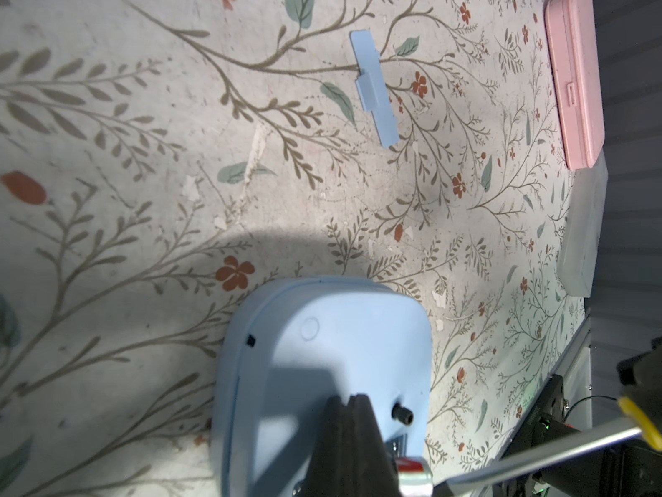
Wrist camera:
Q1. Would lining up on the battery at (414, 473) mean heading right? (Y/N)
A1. Y

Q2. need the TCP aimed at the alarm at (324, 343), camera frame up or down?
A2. up

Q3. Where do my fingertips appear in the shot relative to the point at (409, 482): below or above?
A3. above

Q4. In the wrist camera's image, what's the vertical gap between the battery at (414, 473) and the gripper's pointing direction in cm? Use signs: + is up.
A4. -2.0

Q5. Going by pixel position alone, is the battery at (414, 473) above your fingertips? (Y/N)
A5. N

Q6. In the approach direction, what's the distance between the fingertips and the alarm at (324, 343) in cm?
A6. 0.6

